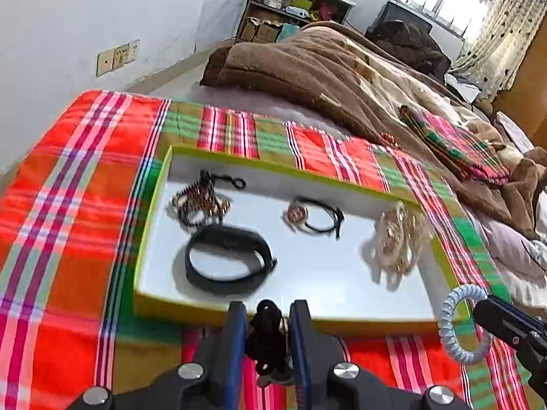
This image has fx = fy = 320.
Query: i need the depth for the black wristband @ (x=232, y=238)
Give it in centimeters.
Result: 23.6
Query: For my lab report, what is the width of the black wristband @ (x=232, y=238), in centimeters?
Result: 6.7
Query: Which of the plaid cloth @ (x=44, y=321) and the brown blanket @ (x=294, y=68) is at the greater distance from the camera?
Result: brown blanket
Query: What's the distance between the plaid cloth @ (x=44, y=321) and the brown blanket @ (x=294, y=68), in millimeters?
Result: 539
